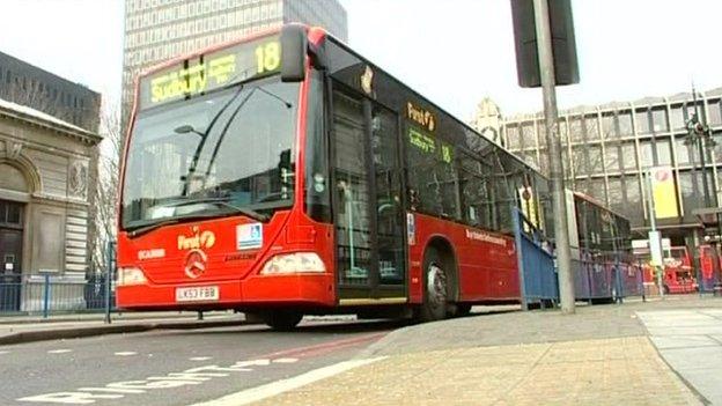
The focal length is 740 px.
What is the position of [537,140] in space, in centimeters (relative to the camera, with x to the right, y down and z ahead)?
(1383, -490, 5838)

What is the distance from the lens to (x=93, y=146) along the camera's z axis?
33844 millimetres

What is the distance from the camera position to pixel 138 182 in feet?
33.9

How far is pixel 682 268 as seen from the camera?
53.4 metres

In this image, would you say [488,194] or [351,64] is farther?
[488,194]

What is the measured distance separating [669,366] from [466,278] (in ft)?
25.8

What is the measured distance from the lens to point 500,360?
20.3 ft

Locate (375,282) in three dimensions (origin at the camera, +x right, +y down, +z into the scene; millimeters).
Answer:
(196, 1080, 10070)

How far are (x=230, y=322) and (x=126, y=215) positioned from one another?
6.40 meters

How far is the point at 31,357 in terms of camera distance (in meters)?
8.39

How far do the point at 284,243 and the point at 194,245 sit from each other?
1414mm

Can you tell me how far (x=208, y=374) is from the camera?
670 centimetres

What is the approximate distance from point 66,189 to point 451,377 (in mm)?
29458

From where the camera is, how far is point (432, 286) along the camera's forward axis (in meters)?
11.7

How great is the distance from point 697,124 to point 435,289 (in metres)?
22.9

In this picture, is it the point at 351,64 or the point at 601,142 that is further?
the point at 601,142

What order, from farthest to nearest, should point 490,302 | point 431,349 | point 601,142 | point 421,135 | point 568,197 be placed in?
1. point 601,142
2. point 568,197
3. point 490,302
4. point 421,135
5. point 431,349

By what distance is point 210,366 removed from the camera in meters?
7.31

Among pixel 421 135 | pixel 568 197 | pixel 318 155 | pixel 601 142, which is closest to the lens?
pixel 318 155

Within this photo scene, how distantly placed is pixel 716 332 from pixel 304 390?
159 inches

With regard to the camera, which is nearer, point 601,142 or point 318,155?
point 318,155

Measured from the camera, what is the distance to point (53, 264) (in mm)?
30781

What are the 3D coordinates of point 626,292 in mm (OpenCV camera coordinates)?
(8825, 2961, 24750)
